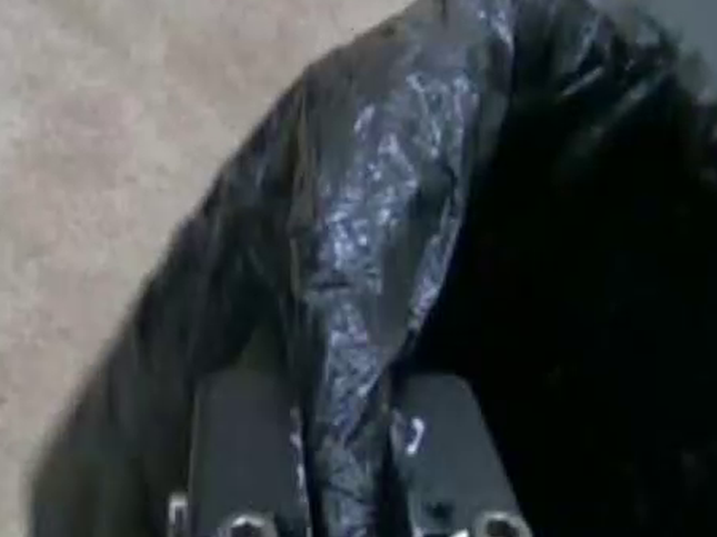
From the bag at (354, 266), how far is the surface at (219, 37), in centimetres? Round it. 75 cm
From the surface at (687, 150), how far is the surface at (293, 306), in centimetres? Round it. 12 cm
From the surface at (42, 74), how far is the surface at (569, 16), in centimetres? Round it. 60 cm
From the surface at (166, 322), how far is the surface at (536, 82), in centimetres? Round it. 9 cm
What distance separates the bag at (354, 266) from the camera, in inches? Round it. 4 in
